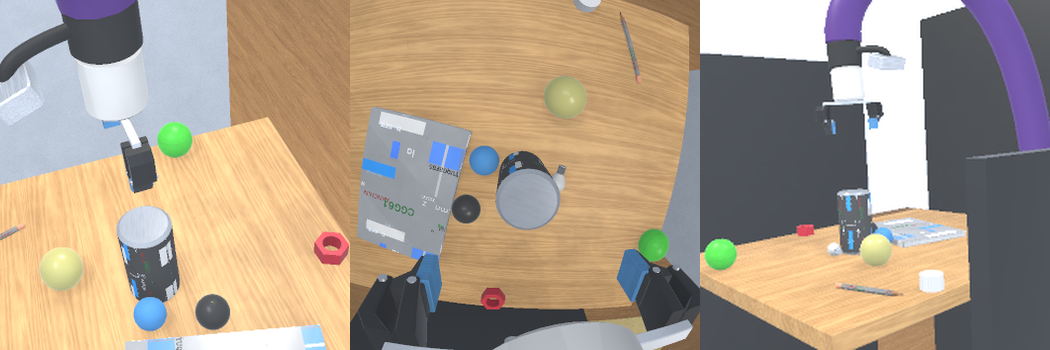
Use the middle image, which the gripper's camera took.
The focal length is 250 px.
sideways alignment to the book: Left: 6.0 inches
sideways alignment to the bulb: Right: 2.7 inches
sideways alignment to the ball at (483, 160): Left: 1.4 inches
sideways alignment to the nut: Left: 1.1 inches
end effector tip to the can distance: 4.6 inches
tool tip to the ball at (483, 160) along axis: 7.9 inches
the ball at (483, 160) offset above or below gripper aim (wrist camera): Up: 0.7 inches
